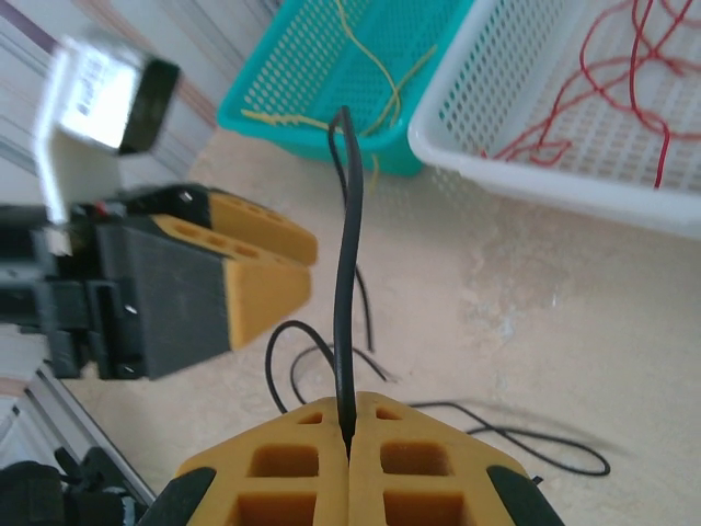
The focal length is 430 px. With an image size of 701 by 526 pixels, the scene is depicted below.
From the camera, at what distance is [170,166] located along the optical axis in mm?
724

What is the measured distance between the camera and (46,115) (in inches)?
6.33

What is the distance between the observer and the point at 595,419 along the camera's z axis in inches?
11.88

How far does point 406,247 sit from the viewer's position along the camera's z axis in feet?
1.420

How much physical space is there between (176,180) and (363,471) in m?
0.758

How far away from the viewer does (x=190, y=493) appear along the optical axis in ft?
0.190

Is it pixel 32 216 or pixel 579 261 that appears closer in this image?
pixel 32 216

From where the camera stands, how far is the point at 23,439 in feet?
1.969

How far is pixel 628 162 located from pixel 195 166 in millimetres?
575

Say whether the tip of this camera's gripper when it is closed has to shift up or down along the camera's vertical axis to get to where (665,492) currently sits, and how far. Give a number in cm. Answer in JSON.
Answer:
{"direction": "down", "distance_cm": 11.2}

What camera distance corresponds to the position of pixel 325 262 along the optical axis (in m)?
0.473

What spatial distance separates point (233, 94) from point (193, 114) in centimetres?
26.3

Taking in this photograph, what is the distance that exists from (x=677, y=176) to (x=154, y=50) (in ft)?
2.254

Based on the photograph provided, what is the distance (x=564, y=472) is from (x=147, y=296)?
0.297m

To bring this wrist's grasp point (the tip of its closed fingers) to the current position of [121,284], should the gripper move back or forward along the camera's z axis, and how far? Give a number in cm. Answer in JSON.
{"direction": "forward", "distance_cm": 6.4}

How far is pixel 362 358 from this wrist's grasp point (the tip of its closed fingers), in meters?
0.318

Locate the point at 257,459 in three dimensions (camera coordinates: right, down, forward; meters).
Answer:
(-0.015, 0.032, 0.070)

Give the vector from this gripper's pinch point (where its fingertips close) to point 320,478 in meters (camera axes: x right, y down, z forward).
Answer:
(-0.005, -0.003, -0.032)

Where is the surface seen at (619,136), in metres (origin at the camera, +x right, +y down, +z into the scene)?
(0.234, -0.107, 0.369)

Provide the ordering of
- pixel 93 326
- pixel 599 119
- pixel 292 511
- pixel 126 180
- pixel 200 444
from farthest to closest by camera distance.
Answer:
pixel 126 180
pixel 200 444
pixel 599 119
pixel 93 326
pixel 292 511

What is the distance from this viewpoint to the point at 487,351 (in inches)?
13.98

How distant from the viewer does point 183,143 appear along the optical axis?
28.81 inches

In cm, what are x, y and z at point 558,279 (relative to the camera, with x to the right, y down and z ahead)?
(17.2, 1.6, 35.2)

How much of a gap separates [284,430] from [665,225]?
1.108 feet

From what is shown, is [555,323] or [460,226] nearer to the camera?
[555,323]

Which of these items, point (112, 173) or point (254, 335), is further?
point (112, 173)

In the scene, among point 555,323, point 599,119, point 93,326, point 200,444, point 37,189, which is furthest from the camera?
point 37,189
